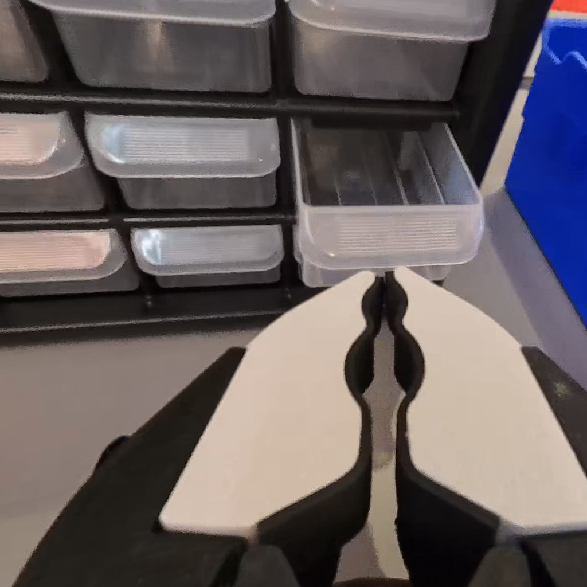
measured depth of the black cabinet at pixel (197, 100): 15.0 cm
camera-to-surface at (134, 33) distance: 13.7 cm
camera range to the surface at (140, 278): 21.4 cm
the surface at (44, 77) camera range: 14.8 cm
measured depth of the surface at (561, 138): 22.4 cm
which nearer the surface at (305, 500) or the surface at (234, 322): the surface at (305, 500)
